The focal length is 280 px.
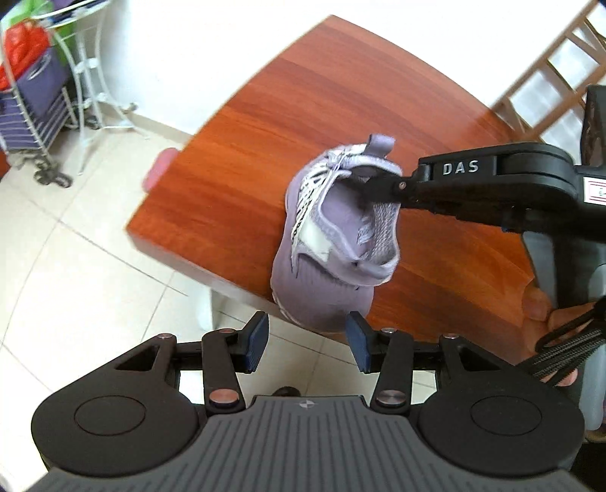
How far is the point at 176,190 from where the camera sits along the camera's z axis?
9.50 inches

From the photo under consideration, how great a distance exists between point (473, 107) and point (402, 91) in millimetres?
261

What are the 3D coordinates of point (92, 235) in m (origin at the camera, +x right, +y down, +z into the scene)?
(-0.858, -0.053, 0.884)

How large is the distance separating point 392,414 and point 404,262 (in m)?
0.25

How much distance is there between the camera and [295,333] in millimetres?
998

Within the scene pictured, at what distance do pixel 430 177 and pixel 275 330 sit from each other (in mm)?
934

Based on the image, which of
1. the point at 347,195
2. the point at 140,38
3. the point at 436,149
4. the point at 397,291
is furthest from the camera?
the point at 140,38

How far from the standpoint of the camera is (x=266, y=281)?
238 mm

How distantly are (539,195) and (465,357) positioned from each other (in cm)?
6.7

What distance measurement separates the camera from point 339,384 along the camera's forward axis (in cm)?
97.4

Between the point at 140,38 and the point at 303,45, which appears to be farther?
the point at 140,38

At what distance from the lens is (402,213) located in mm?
319

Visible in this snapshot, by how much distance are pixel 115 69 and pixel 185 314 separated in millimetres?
1073

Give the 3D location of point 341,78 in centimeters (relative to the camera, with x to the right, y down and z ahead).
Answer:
(5.1, -27.6, 40.0)

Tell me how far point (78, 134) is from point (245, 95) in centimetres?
130.1

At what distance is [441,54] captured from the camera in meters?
0.54

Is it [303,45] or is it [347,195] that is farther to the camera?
[303,45]

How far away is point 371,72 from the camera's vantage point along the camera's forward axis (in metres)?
0.44

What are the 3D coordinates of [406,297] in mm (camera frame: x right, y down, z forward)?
(99, 49, 276)

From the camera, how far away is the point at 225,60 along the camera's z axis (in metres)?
0.74

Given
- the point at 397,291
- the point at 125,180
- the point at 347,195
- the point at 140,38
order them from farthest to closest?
the point at 125,180
the point at 140,38
the point at 397,291
the point at 347,195

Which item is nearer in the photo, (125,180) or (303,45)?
(303,45)

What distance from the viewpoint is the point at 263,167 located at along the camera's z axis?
11.08 inches
